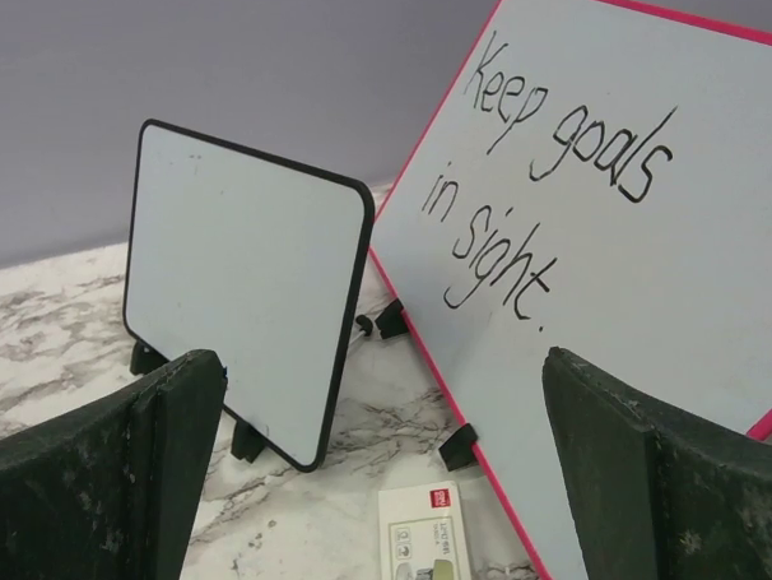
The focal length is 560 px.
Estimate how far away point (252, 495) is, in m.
0.420
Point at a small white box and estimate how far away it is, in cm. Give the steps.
Pixel: (422, 525)
Opposite edges: (379, 539), (463, 537)
Span in the image = √((463 − 379)² + (539 − 537)²) = 84 px
Real span ≈ 5.2 cm
Depth = focal length × real span / span in the image = 560 × 5.2 / 84 = 34.7 cm
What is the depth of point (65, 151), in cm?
64.9
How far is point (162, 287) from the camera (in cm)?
50.0
